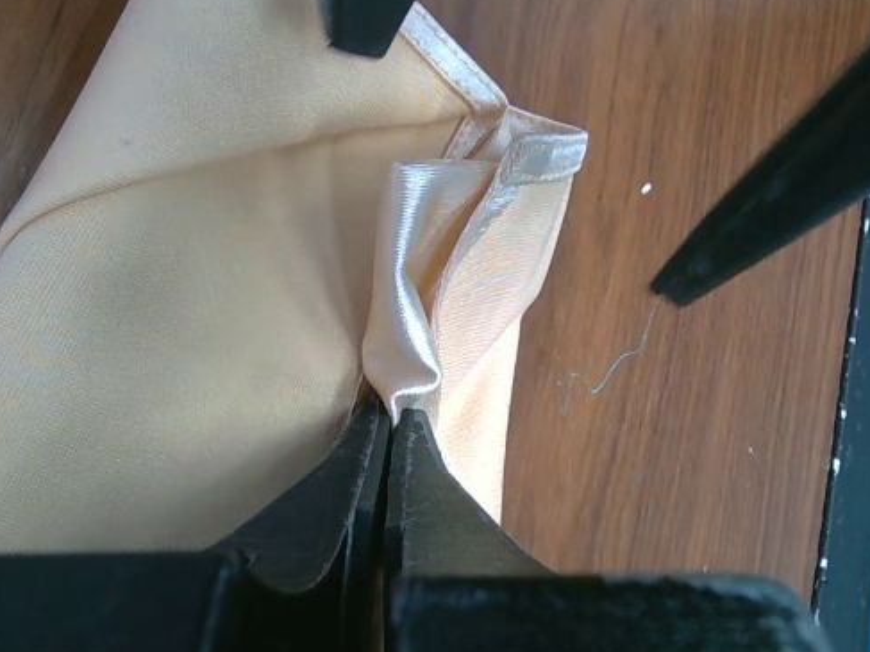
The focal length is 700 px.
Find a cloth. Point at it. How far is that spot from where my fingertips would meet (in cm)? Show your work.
Where the fingertips would meet: pixel (392, 423), depth ~ 14.8 cm
Cloth: pixel (267, 220), depth ~ 13.2 cm
Forward = object depth - fingertip depth = 13.2 - 14.8 = -1.6 cm
Right of the fingertips ~ -2.3 cm
Down from the fingertips ~ -4.1 cm
Total distance = sqrt(forward**2 + right**2 + down**2) = sqrt((-1.6)**2 + (-2.3)**2 + (-4.1)**2) = 5.0 cm
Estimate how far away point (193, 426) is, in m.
0.123
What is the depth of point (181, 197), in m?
0.122
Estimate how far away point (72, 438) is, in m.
0.111
